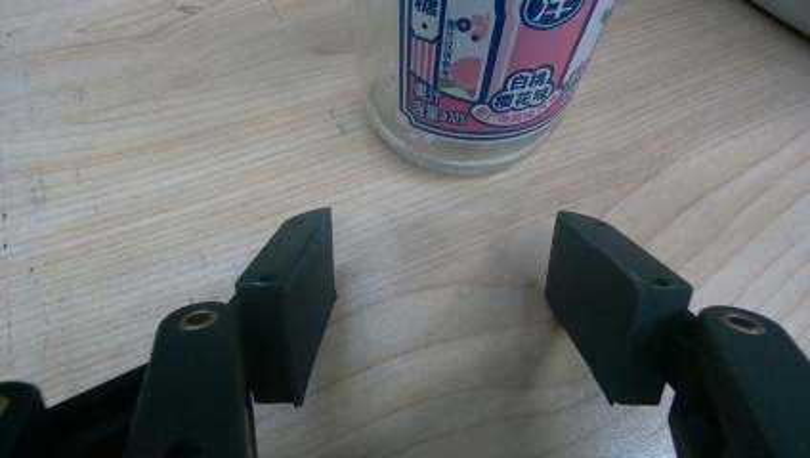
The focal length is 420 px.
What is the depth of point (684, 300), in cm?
6.3
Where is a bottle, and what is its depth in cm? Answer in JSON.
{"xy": [474, 63], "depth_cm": 8.5}
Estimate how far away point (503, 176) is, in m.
0.126
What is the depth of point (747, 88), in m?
0.145
